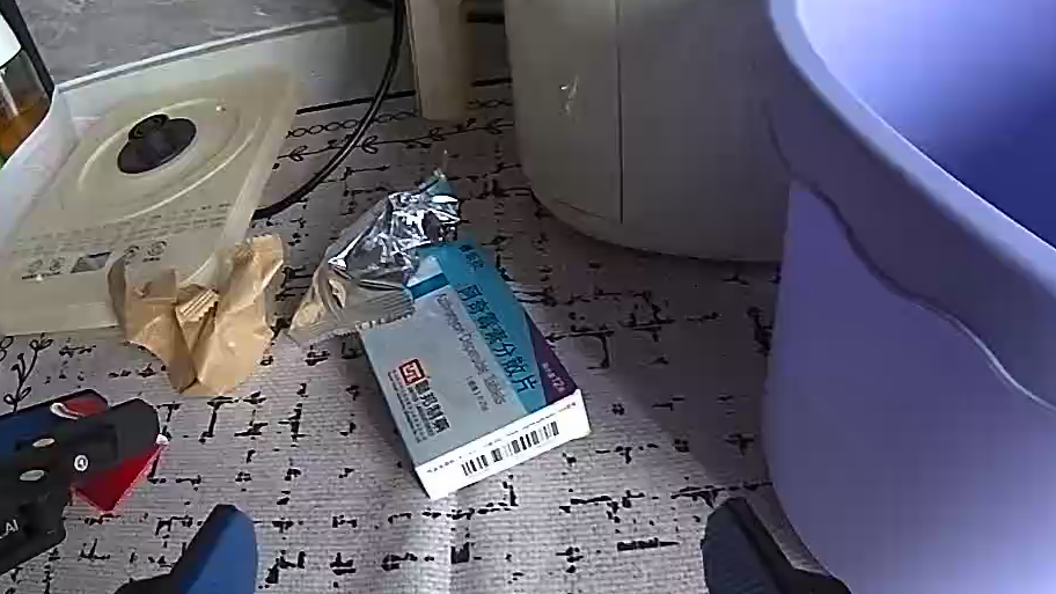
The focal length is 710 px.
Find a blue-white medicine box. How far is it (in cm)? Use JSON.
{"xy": [476, 381], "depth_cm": 25.8}
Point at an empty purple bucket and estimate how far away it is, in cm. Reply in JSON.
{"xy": [915, 452], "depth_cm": 13.5}
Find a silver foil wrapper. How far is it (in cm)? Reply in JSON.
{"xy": [388, 242], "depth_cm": 29.4}
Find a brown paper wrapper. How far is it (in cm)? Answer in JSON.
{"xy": [210, 312], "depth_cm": 29.4}
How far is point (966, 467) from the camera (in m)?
0.121
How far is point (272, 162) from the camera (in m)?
0.403
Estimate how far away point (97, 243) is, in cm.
35.7
